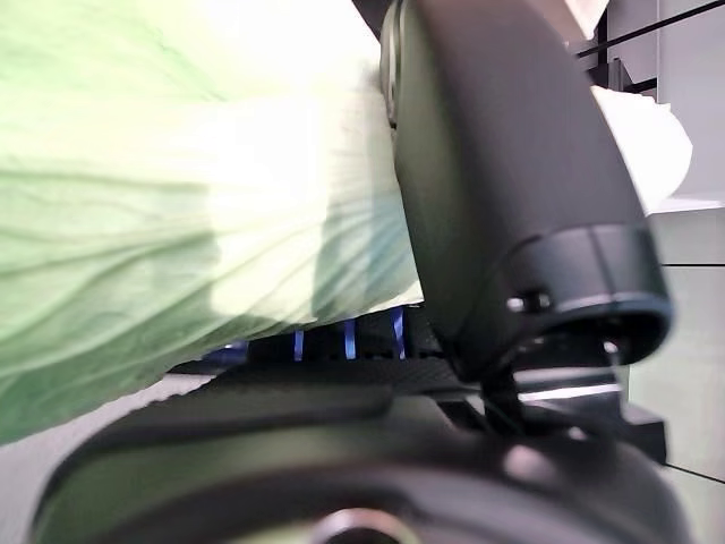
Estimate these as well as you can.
Operator: distance from camera to the spot at <634, 274>?
[1] 2 cm
[2] 5 cm
Robot: 2
Operator: If I'm looking through this camera, how far away is the spot at <610, 200>?
[1] 5 cm
[2] 10 cm
Robot: 1
Operator: Distance of the spot at <599, 381> from the lens?
[1] 5 cm
[2] 9 cm
Robot: 1
Operator: distance the spot at <573, 202> and the spot at <599, 381>
Round it.
Robot: 3 cm.
Operator: What distance is there between the spot at <596, 526> and the spot at <634, 274>?
[1] 2 cm
[2] 1 cm
[3] 5 cm
[4] 3 cm
Robot: 4
Operator: What's the depth of the spot at <551, 417> in this frame?
[1] 3 cm
[2] 5 cm
[3] 8 cm
Robot: 2
